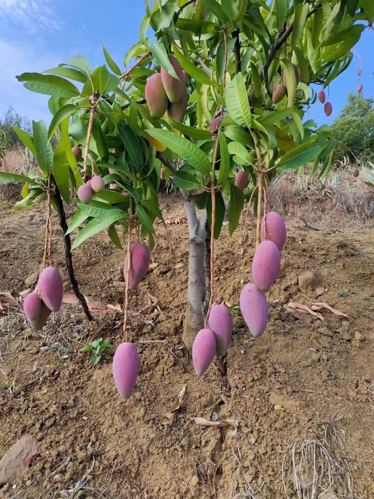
How much is the width of the green leaf at [183, 148]? Measure in m. Reply in plain English.
Answer:
About 0.039 m, judging by the image.
Could a parallel gripper set to 0.024 m close around the ripe pink mango at [125, 369]? Yes or no?
Answer:
no
who is bigger, the ripe pink mango at [125, 369] or the mango cluster at [263, 273]? Reply in plain English.
Answer:
The mango cluster, at its longest.
